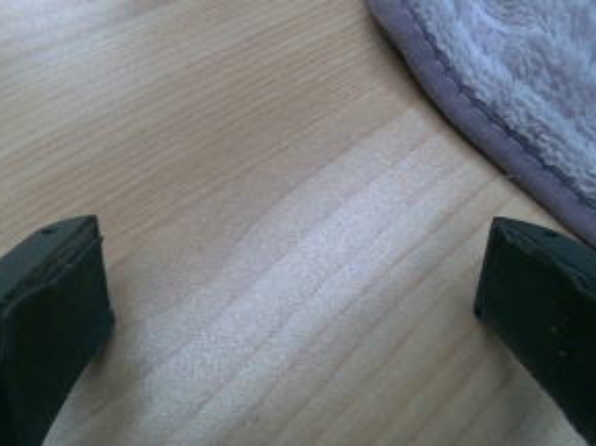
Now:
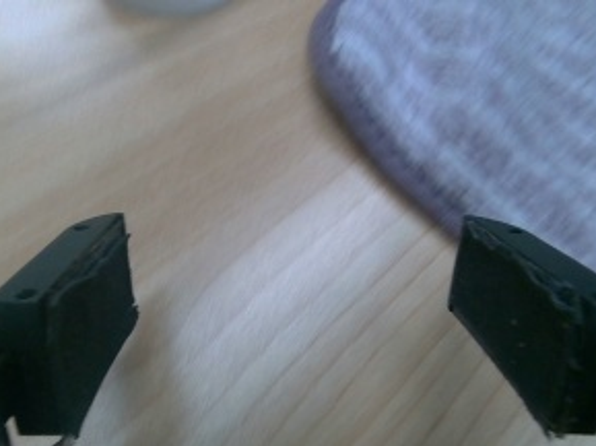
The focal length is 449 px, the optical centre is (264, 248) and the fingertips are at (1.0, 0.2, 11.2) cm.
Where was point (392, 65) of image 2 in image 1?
out of view
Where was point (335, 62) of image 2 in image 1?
out of view
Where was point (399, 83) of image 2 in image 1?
[468, 15]
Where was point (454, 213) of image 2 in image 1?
[525, 158]
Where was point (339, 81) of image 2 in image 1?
[403, 10]
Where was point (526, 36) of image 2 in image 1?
out of view
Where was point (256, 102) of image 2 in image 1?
[309, 36]
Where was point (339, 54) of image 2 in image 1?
out of view
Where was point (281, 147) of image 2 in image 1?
[335, 83]
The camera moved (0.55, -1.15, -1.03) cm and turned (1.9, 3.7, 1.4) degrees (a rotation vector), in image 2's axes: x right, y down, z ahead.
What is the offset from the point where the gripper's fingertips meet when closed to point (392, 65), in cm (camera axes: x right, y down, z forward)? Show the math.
Same point in image 1: out of view, so can't triangulate
Depth by eye: about 15.7 cm
Right of the camera = (x - centre x) * depth / focal length = (392 - 264) * 15.7 / 449 = 4.5 cm
Down from the camera = (y - centre y) * depth / focal length = (65 - 248) * 15.7 / 449 = -6.4 cm
From the fingertips = (right, down, depth) - fingertips = (4.5, -6.4, 15.7) - (1.0, 0.2, 11.2) = (3.5, -6.6, 4.5) cm
If I closed now, would that point be between the fingertips? no
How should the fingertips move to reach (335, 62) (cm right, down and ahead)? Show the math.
Same point in image 1: out of view, so can't triangulate
Depth by eye: about 14.7 cm
Right of the camera = (x - centre x) * depth / focal length = (335 - 264) * 14.7 / 449 = 2.3 cm
Down from the camera = (y - centre y) * depth / focal length = (62 - 248) * 14.7 / 449 = -6.1 cm
From the fingertips = (right, down, depth) - fingertips = (2.3, -6.1, 14.7) - (1.0, 0.2, 11.2) = (1.3, -6.3, 3.5) cm
If I closed now, would that point be between the fingertips? no
